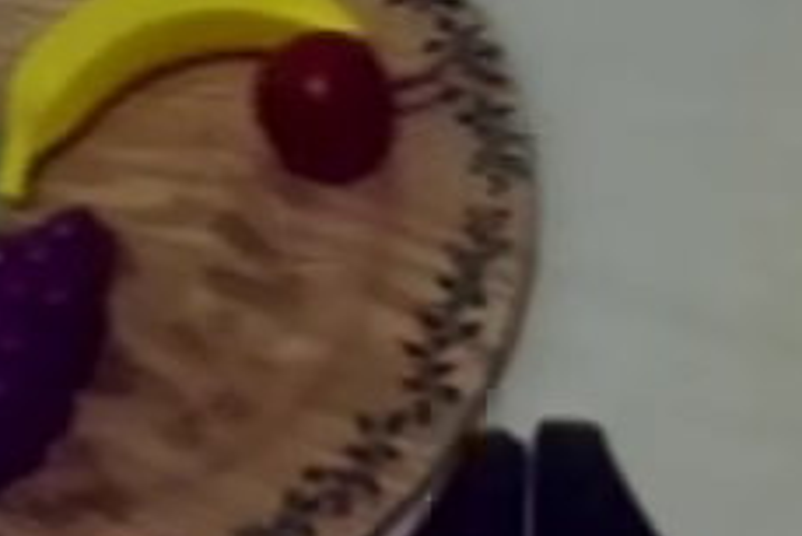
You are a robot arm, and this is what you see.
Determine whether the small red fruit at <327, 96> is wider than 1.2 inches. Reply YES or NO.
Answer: YES
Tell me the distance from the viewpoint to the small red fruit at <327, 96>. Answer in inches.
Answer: 17.5 inches
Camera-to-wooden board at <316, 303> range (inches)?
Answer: 17.8 inches
